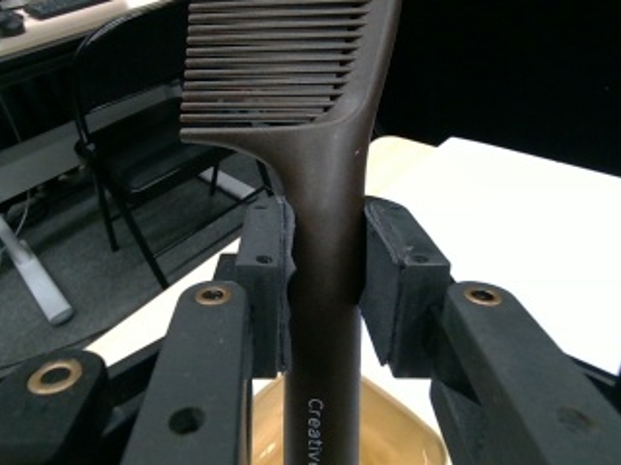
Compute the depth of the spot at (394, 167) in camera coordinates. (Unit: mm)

Around 535 millimetres.

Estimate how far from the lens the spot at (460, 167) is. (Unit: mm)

The camera is 486 millimetres from the spot at (460, 167).

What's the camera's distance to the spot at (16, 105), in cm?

The depth is 135.6 centimetres.

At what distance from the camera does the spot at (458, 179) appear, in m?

It's roughly 0.468 metres from the lens.

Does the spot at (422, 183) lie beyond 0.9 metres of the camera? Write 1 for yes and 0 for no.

0

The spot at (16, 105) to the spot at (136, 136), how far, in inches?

I get 21.7 inches.

